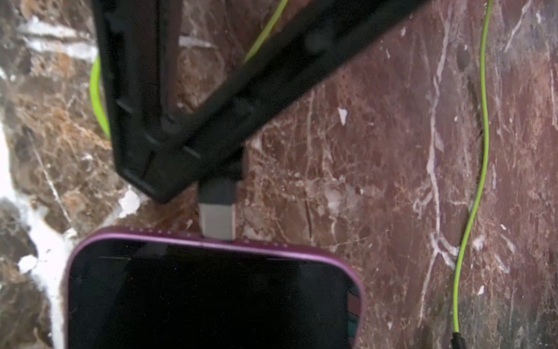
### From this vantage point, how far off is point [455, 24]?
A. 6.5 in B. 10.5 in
B.

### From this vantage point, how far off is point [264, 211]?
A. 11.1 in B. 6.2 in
B.

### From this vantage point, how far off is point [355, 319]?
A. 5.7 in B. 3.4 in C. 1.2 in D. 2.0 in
B.

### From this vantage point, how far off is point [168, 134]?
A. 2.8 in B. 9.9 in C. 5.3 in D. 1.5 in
A.

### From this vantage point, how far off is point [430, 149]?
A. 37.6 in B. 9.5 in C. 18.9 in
B.

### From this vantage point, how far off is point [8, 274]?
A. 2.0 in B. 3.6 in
B.

